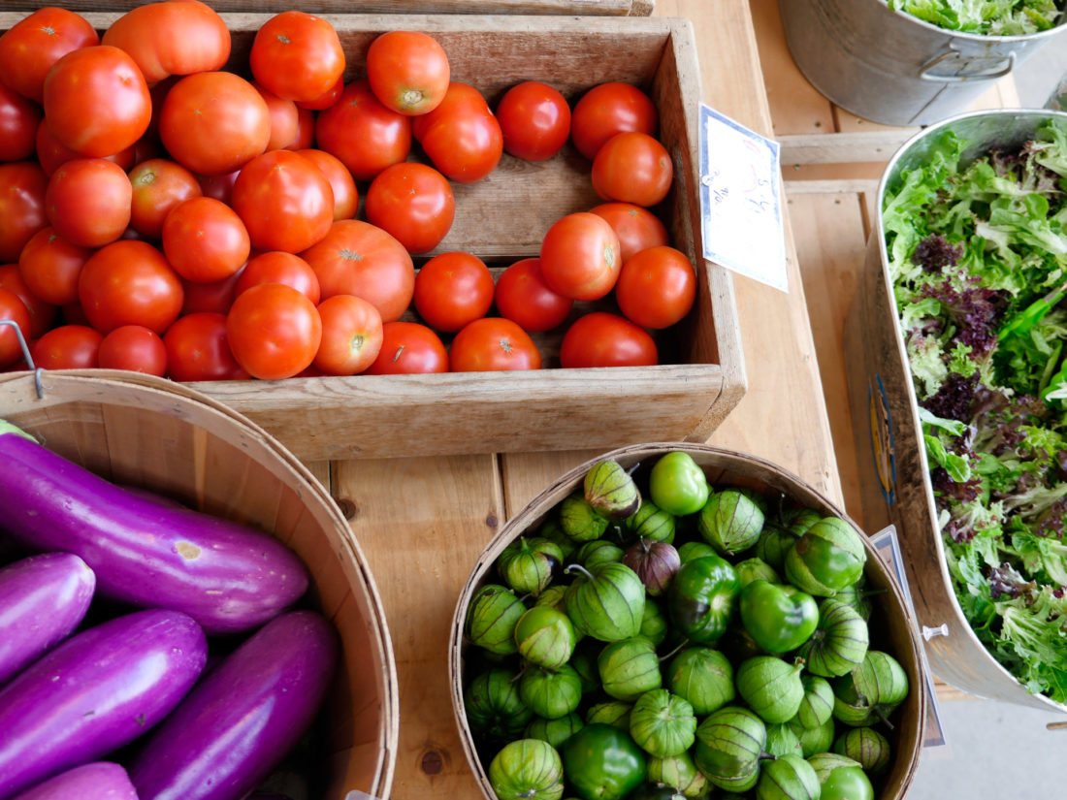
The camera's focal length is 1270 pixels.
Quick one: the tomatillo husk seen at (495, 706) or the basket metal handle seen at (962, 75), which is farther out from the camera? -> I'd go with the basket metal handle.
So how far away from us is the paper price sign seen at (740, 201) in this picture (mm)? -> 918 millimeters or so.
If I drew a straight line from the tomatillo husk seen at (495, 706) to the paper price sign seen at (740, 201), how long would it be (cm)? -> Around 40.4 centimeters, point to point.
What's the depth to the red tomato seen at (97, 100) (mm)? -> The red tomato seen at (97, 100) sits about 802 millimeters away.
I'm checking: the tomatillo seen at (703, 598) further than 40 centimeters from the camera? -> Yes.
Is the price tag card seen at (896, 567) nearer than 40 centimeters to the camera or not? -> No.
